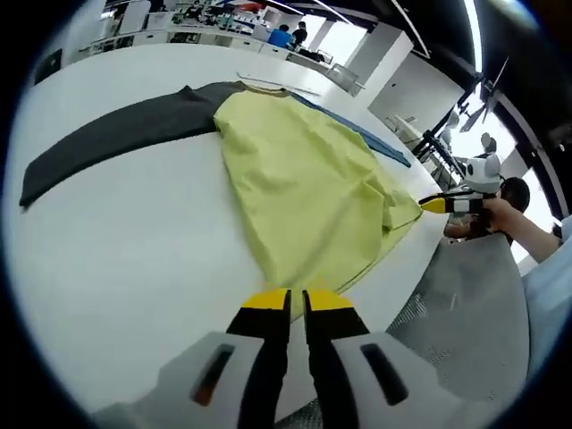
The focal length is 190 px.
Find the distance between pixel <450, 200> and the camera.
266 millimeters
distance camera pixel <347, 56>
3720 millimeters
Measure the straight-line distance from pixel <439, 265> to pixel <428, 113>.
4960 millimeters
